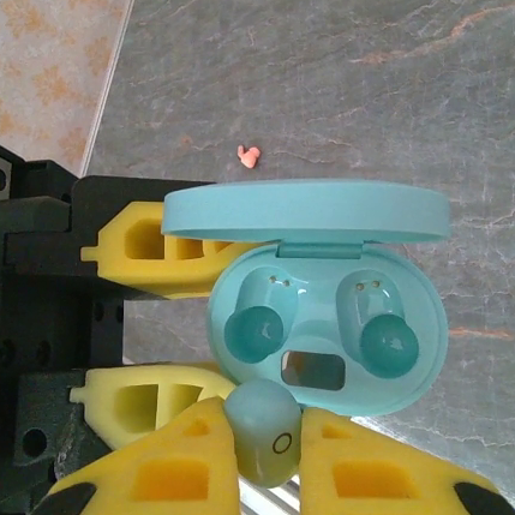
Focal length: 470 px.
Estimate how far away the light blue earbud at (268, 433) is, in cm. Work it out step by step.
Real span: about 1.9 cm
Edge pixels: (255, 381), (281, 483)
Apparent span = sqrt((281 - 255)^2 + (483 - 381)^2) = 105 px
Depth = focal length * real span / apparent span = 470 * 1.9 / 105 = 8.5 cm
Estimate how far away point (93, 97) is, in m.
0.731
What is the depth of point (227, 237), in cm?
9.8
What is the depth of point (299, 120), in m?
0.478
